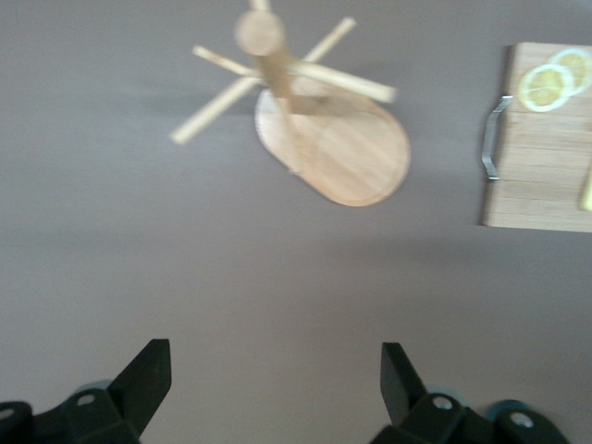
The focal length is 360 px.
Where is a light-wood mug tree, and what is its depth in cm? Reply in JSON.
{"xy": [319, 122], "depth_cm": 48.1}
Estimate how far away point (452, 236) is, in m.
0.517
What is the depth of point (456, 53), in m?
0.470
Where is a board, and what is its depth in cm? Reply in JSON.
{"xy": [543, 153], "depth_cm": 47.9}
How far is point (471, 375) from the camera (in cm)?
55.8
